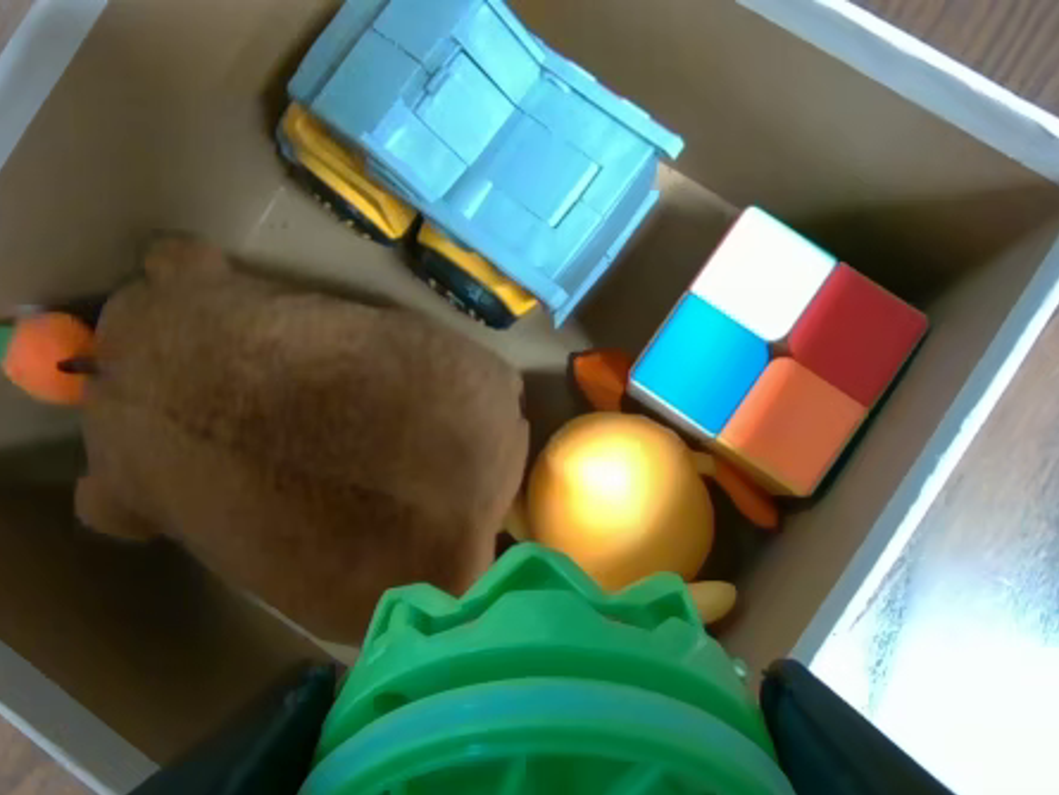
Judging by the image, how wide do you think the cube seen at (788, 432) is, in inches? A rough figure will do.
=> 1 inch
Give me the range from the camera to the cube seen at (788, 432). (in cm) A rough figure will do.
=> 17 centimeters
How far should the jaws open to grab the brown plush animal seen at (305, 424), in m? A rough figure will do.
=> 0.06 meters
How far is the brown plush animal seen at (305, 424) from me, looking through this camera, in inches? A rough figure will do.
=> 6 inches
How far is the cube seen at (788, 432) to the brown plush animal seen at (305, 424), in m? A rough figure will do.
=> 0.10 meters
